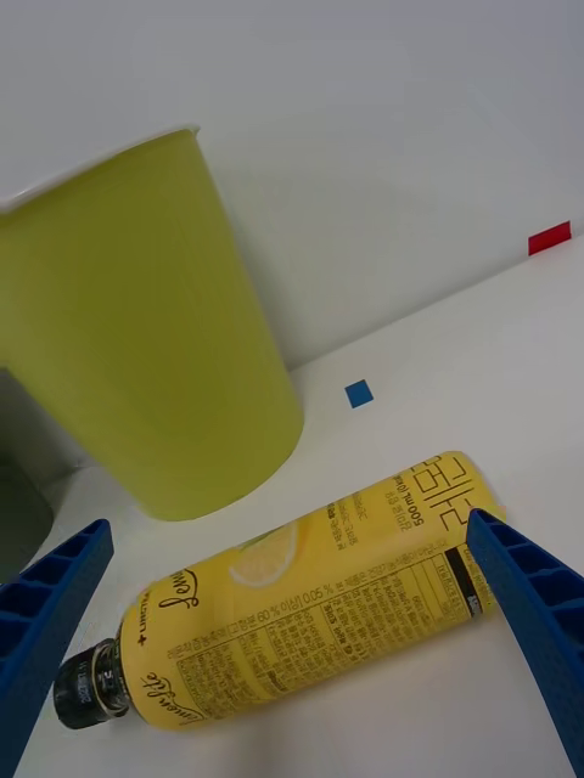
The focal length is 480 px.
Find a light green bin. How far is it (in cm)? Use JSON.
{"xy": [141, 353], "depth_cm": 28.5}
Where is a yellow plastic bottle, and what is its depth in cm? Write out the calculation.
Location: (316, 597)
Opposite edges: (247, 542), (311, 685)
Size in the image = sqrt((311 - 247)^2 + (685 - 542)^2) = 157 px
Real size: about 6.0 cm
Depth = focal length * real size / size in the image = 480 * 6.0 / 157 = 18.3 cm
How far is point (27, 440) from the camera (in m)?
0.485
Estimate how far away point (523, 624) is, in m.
0.107
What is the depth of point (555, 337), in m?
0.347
